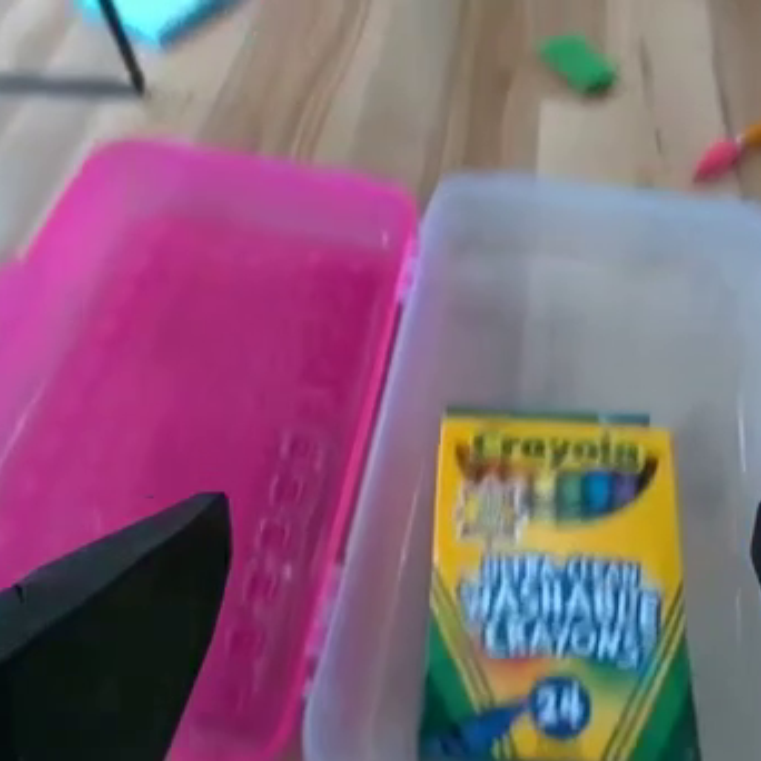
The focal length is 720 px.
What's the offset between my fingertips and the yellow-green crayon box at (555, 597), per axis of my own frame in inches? 1 right / 2 down / 3 forward
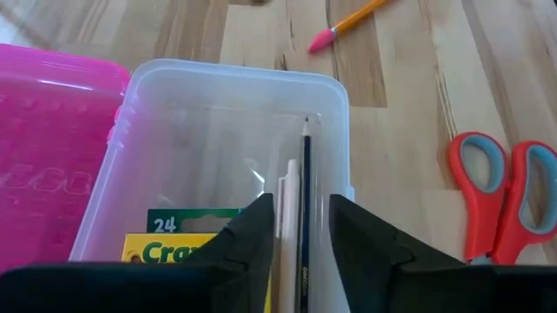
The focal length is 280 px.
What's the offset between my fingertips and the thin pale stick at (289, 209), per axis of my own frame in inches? 0 left / 1 down / 2 forward
